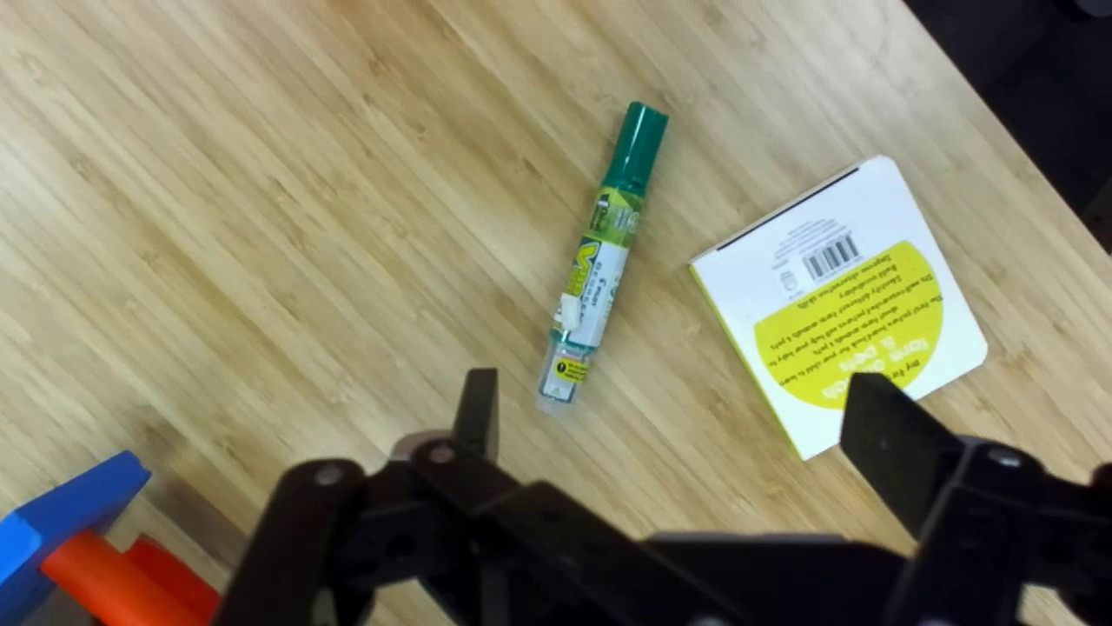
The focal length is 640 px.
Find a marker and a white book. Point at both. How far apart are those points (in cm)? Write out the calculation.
Marker: pixel (599, 261), depth ≈ 26.0 cm
White book: pixel (834, 251), depth ≈ 26.5 cm
Difference in the image plane ≈ 9.8 cm
Depth difference = 26.5 − 26.0 = 0.5 cm
Distance = √(difference in the image plane² + depth difference²) = √(9.8² + 0.5²) = 9.8 cm
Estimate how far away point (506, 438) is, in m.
0.29
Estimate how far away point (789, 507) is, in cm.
29.6
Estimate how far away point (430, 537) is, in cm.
11.5
